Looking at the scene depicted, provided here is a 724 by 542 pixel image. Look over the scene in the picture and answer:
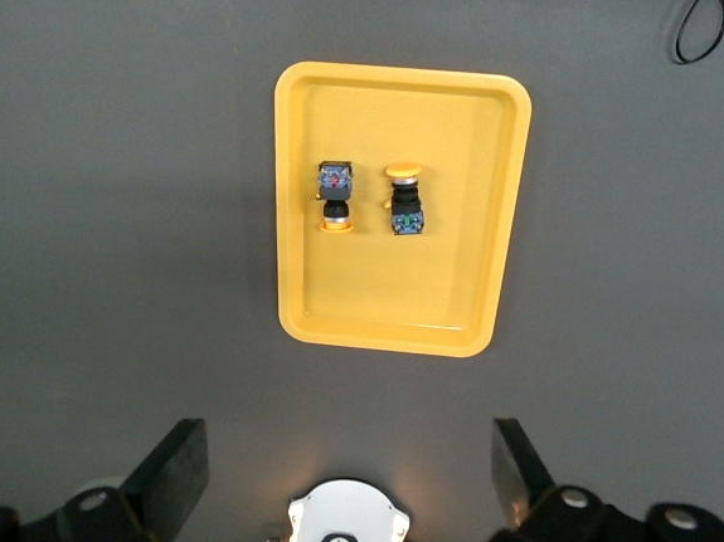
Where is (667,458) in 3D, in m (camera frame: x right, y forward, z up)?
(0.428, 0.669, -0.262)

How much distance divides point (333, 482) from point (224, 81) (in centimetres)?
58.4

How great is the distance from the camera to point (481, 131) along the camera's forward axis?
526 mm

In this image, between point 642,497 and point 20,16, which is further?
point 642,497

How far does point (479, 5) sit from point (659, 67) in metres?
0.195

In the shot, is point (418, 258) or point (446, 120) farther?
point (418, 258)

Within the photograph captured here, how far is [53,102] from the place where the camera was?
1.859 ft

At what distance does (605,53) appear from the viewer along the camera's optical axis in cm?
48.5

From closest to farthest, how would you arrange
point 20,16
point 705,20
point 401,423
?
point 705,20 → point 20,16 → point 401,423

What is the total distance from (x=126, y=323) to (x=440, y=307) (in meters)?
0.428

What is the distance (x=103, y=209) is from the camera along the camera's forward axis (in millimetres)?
613

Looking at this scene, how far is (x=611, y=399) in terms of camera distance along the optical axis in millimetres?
640

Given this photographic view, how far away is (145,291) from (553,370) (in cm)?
54.9

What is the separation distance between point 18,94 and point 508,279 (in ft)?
2.026

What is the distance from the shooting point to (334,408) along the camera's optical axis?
69.5 cm

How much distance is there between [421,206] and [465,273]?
0.329 feet

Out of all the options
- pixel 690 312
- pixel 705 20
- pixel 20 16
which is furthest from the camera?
pixel 690 312

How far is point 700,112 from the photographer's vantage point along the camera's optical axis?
1.626ft

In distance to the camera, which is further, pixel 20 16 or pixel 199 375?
pixel 199 375

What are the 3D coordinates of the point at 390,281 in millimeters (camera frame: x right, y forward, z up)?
(36, 608, -12)

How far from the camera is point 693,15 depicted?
463mm

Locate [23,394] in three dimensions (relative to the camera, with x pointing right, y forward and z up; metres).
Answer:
(-0.513, 0.746, -0.187)

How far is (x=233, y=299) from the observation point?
644 mm
